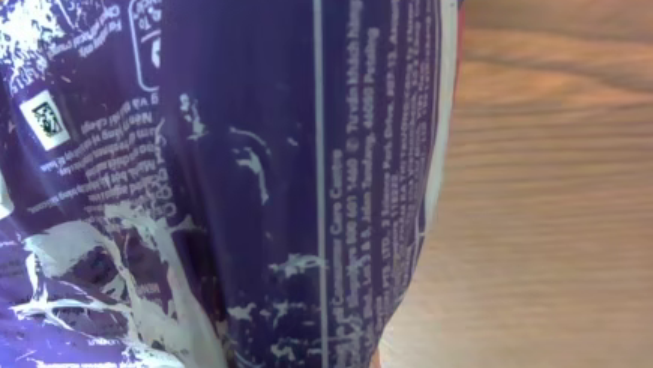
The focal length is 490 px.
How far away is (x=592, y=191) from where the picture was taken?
238mm

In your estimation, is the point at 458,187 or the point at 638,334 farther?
the point at 638,334

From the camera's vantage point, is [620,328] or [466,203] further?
[620,328]

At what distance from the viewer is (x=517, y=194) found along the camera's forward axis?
233 millimetres

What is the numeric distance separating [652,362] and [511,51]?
0.566 ft

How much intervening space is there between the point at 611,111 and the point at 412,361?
147mm

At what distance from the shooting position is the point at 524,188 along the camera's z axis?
23.3 centimetres

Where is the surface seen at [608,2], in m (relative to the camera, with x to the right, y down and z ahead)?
(0.121, -0.078, 0.225)

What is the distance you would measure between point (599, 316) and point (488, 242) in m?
0.070

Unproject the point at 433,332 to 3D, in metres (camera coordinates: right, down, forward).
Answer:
(0.051, 0.072, 0.240)

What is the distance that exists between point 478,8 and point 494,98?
1.54 inches

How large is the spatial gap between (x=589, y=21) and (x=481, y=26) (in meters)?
0.048

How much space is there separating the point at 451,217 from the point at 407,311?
0.163 ft

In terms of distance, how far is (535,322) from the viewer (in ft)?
0.806

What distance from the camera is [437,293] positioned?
0.237 meters

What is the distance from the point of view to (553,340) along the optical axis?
0.815 feet

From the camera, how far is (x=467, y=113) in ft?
0.737

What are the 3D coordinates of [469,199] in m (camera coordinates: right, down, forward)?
(0.065, 0.007, 0.231)

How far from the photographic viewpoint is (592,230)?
0.241m

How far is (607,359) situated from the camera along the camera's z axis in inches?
9.99

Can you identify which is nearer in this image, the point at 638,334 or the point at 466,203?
the point at 466,203
